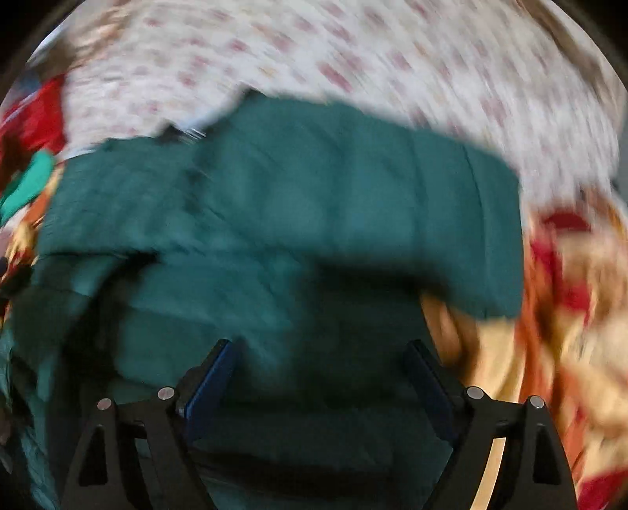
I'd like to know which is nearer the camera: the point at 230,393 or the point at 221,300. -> The point at 230,393.
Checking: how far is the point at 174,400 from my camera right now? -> 2.5 inches.
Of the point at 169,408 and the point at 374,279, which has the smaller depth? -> The point at 169,408.
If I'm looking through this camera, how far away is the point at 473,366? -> 5.4 inches.
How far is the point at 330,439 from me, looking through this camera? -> 3.8 inches.
